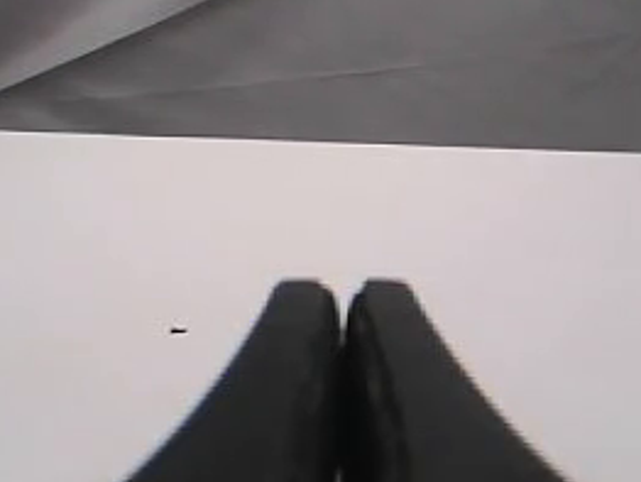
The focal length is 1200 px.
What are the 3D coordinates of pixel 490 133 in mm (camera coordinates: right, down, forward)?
(183, -115, 1292)

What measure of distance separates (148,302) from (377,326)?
499 millimetres

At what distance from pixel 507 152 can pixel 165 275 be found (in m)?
0.223

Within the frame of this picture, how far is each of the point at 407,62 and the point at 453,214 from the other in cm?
64.9

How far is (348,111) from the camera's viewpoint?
1325mm

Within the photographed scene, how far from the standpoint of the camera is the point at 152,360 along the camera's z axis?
0.557m

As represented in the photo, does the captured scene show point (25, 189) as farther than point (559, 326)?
Yes

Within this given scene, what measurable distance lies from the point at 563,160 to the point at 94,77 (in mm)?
811

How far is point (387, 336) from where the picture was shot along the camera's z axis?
0.362ft

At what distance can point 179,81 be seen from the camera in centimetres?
136.3

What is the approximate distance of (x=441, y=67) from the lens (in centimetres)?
127.1

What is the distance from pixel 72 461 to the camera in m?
0.498

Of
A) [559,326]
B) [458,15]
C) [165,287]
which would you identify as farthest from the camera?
[458,15]

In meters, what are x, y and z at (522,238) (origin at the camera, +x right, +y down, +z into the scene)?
(0.104, -0.002, 0.624)

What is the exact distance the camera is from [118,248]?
0.656 metres

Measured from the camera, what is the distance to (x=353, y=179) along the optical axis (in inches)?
27.79

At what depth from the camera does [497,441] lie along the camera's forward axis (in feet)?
0.293

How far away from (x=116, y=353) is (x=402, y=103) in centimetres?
78.7

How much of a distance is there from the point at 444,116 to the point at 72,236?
69.2 cm

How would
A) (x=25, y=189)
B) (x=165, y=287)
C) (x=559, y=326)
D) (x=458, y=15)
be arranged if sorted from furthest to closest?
1. (x=458, y=15)
2. (x=25, y=189)
3. (x=165, y=287)
4. (x=559, y=326)

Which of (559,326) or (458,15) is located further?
(458,15)

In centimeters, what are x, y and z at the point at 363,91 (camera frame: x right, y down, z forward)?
(4.7, -16.3, 130.9)
